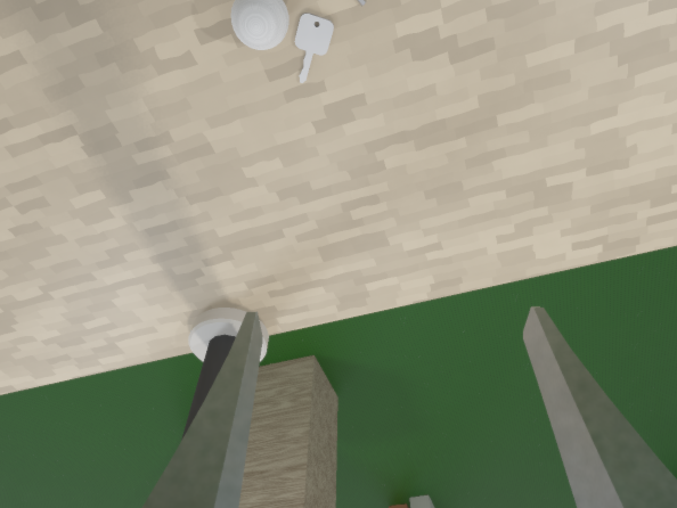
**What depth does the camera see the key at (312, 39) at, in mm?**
It's about 364 mm away.

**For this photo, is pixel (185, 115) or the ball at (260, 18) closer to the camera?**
That's the ball at (260, 18).

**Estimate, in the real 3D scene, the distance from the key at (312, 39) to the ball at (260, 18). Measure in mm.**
Roughly 53 mm.

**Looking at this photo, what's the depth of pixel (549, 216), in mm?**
465 mm, roughly.

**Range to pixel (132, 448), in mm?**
Maybe 2026 mm.

